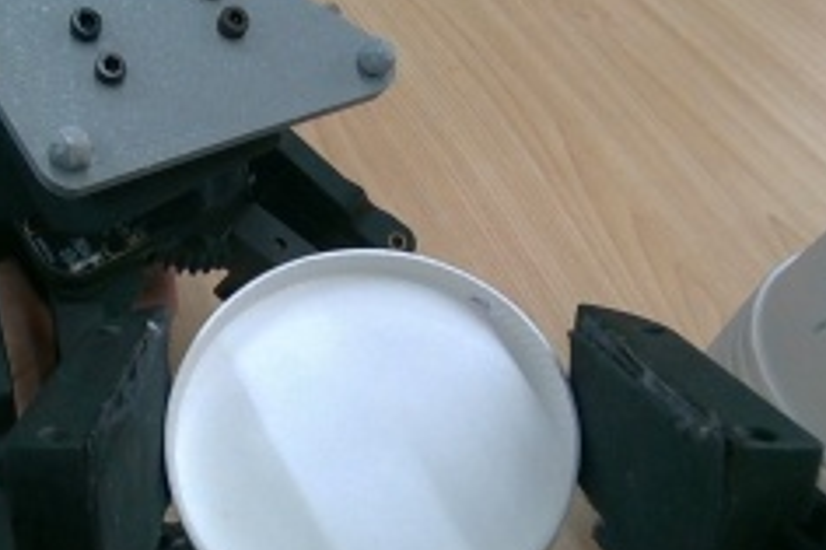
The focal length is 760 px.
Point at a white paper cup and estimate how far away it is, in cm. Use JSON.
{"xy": [372, 422], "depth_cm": 9.3}
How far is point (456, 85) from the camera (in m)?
0.380
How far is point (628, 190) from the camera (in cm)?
33.6
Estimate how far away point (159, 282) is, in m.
0.190
